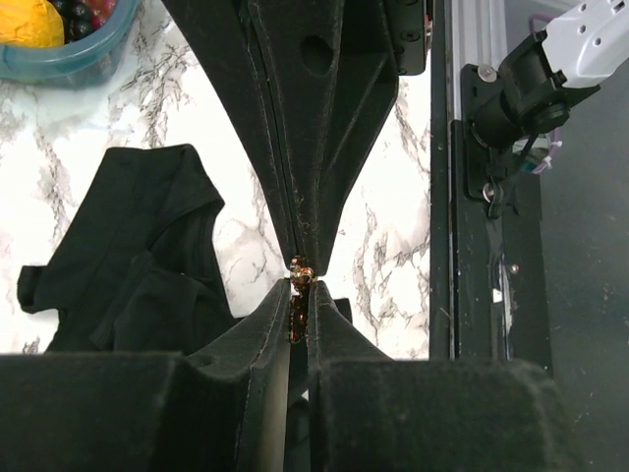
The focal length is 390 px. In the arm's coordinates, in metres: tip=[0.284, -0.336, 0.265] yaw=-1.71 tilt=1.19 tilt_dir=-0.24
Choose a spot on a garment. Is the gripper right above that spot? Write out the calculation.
Garment: pixel (132, 272)
Where the gripper would land: (253, 333)
Offset right in the picture ≈ -0.103 m
Offset up in the picture ≈ 0.040 m
Picture right, in the arm's axes = (cos(yaw), sin(yaw)) = (cos(-1.71), sin(-1.71)) = (-0.139, -0.990)
Picture up, in the arm's axes = (-sin(yaw), cos(yaw)) = (0.990, -0.139)
Move = offset right * picture right + offset up * picture up = -0.103 * (-0.139, -0.990) + 0.040 * (0.990, -0.139) = (0.054, 0.096) m
New position = tip + move = (0.284, -0.336) + (0.054, 0.096) = (0.338, -0.240) m
Length of the move = sqrt(0.054^2 + 0.096^2) = 0.110 m
Lined up (within 0.02 m)? 0.110 >= 0.02, so no
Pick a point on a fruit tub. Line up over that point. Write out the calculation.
Fruit tub: pixel (84, 63)
Where the gripper would land: (253, 333)
Offset right in the picture ≈ -0.159 m
Offset up in the picture ≈ 0.214 m
Picture right, in the arm's axes = (cos(yaw), sin(yaw)) = (cos(-1.71), sin(-1.71)) = (-0.139, -0.990)
Picture up, in the arm's axes = (-sin(yaw), cos(yaw)) = (0.990, -0.139)
Move = offset right * picture right + offset up * picture up = -0.159 * (-0.139, -0.990) + 0.214 * (0.990, -0.139) = (0.234, 0.128) m
New position = tip + move = (0.284, -0.336) + (0.234, 0.128) = (0.518, -0.208) m
Length of the move = sqrt(0.234^2 + 0.128^2) = 0.267 m
Lined up already (within 0.02 m)? 0.267 >= 0.02, so no
